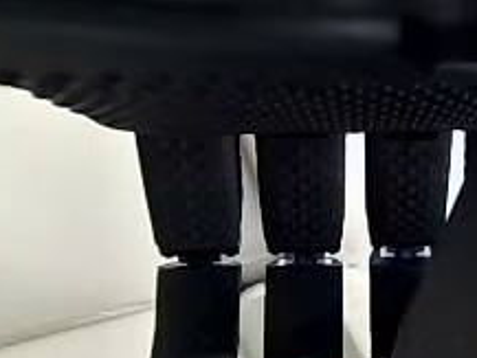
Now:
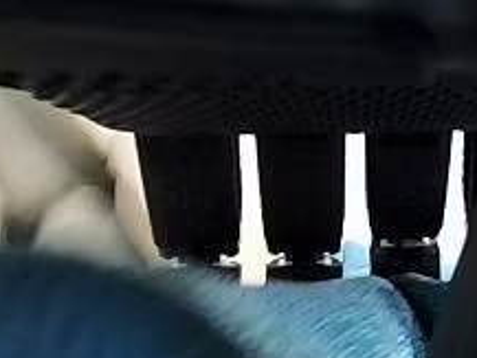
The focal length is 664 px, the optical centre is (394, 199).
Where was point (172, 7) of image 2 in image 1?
on the gripper
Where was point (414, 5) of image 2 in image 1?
on the gripper
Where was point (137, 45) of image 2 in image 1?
on the gripper
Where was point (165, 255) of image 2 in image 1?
on the gripper
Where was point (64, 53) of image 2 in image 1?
on the gripper
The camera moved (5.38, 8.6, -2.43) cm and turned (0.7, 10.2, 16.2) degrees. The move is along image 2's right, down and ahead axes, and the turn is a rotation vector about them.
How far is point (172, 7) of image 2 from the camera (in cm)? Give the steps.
Same point in image 1: it moves with the camera, so can't triangulate
Depth by eye ≈ 6.2 cm
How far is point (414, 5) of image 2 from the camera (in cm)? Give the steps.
Same point in image 1: it moves with the camera, so can't triangulate
Depth by eye ≈ 6.1 cm
